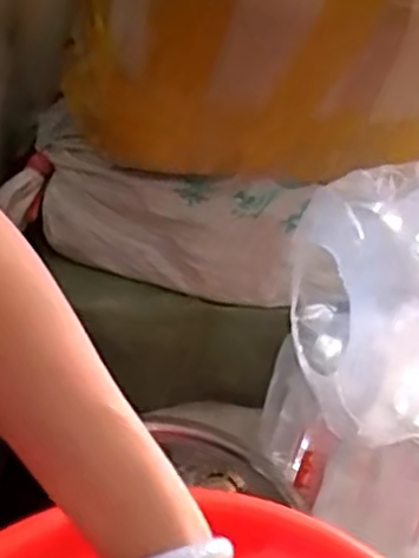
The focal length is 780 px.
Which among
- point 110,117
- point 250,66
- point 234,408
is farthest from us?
point 234,408

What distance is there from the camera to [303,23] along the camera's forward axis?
686 mm

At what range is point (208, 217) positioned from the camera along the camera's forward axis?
0.867m

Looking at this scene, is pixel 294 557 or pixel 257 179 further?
pixel 257 179

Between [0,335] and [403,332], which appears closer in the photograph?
[0,335]

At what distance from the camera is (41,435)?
0.368 meters

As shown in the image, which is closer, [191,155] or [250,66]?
[250,66]

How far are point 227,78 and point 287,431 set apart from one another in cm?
45.7

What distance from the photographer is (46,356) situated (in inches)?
14.46

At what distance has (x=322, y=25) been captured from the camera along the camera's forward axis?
0.719 meters

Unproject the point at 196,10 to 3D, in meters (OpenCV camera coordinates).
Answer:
(-0.012, -0.241, 0.696)

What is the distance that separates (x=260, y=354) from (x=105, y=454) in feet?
1.962

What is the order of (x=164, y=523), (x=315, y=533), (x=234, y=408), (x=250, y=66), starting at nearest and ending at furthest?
(x=164, y=523) → (x=315, y=533) → (x=250, y=66) → (x=234, y=408)

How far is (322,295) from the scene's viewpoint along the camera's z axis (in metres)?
0.931

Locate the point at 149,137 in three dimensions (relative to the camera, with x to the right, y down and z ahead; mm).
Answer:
(-62, -147, 811)

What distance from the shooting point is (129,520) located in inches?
14.14

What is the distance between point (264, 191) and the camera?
0.847m

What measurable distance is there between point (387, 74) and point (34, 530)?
534 millimetres

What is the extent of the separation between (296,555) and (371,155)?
46.9cm

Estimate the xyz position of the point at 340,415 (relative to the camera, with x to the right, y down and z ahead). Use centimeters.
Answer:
(12.5, 13.0, 74.7)

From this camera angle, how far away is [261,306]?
0.937 m

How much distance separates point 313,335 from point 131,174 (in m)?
0.263

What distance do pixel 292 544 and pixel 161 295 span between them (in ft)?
1.566
